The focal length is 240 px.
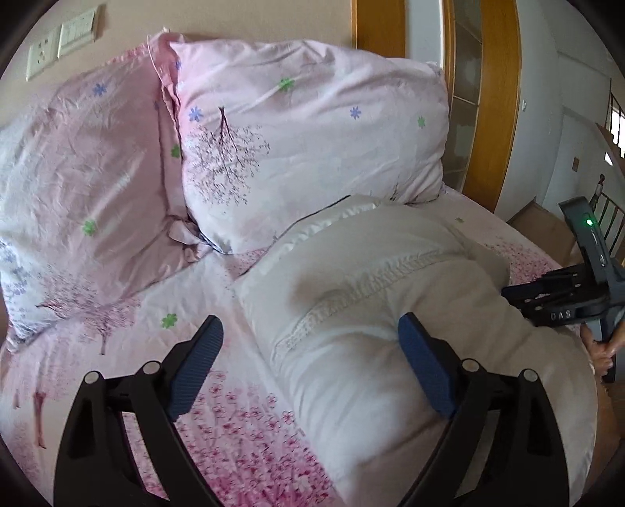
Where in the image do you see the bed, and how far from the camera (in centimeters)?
[116, 332], 22.8 centimeters

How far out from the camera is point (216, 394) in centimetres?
18.7

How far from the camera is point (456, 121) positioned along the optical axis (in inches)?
44.61

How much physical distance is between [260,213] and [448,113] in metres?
0.436

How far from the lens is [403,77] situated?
0.294m

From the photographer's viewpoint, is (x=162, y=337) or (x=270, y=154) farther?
(x=270, y=154)

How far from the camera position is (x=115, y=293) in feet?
0.827

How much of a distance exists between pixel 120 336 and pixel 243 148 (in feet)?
0.955

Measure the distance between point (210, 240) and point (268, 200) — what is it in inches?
4.15

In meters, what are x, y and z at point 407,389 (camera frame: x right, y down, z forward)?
(0.039, 0.054, 0.085)

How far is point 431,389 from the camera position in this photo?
7.3cm

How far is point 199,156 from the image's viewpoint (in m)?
0.281

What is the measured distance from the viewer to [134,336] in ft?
0.748

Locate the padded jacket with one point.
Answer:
(390,311)

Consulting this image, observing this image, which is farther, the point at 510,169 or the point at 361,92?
the point at 510,169

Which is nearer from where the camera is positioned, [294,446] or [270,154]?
[294,446]

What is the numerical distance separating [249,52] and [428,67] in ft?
1.128

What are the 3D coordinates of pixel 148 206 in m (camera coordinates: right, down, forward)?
(-0.230, -0.071, 0.278)

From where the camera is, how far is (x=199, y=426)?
161mm
